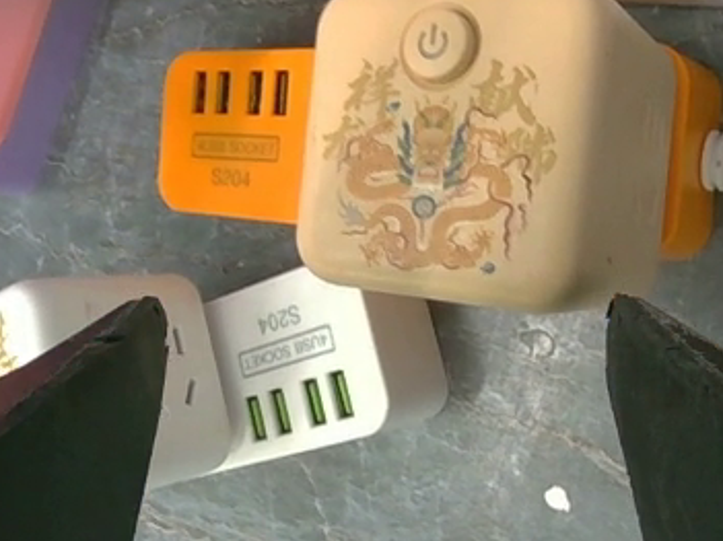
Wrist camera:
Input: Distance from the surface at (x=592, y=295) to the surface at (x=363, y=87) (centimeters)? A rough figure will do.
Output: About 5 cm
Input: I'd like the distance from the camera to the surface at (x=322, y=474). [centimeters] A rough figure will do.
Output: About 28 cm
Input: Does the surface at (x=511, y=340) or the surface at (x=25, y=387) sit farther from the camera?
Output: The surface at (x=511, y=340)
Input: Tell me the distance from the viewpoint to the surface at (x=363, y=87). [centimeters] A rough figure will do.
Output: About 16 cm
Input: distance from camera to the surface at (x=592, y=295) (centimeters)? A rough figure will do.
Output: About 15 cm
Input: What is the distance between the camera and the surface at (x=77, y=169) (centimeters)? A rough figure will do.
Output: About 35 cm
